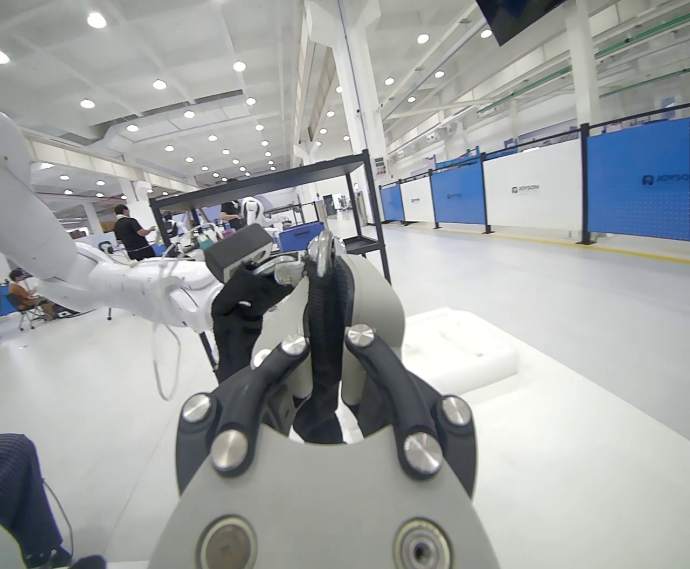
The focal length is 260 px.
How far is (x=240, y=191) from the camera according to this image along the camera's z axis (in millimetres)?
951

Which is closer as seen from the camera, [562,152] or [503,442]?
[503,442]

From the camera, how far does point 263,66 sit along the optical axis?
4.459 m

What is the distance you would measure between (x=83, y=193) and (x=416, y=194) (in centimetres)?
728.1

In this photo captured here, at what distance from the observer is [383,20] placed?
3688 mm

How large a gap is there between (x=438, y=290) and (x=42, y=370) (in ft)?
11.801

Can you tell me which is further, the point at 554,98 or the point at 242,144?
the point at 242,144

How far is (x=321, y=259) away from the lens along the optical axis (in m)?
0.106

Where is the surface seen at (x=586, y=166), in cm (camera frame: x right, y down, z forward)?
(249.2, -104.1, 228.7)

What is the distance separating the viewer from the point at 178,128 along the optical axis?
5487mm

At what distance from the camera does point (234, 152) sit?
20.688ft

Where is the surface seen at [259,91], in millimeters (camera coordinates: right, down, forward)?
(-1448, -3686, 5156)

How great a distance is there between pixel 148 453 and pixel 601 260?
352.2 cm

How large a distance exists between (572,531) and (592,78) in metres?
3.732

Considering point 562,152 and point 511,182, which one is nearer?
point 562,152

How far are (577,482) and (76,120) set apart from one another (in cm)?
690.5

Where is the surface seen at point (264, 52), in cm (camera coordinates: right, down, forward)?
(-108.4, -365.4, 413.6)

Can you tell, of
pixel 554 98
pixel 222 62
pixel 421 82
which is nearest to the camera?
pixel 554 98

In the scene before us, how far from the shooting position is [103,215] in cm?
577.7

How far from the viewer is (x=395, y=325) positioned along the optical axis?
0.314ft

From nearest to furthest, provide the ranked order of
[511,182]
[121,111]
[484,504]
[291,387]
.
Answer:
[291,387] < [484,504] < [511,182] < [121,111]

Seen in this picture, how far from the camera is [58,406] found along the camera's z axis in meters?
1.624

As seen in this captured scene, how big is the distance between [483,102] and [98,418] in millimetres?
7115
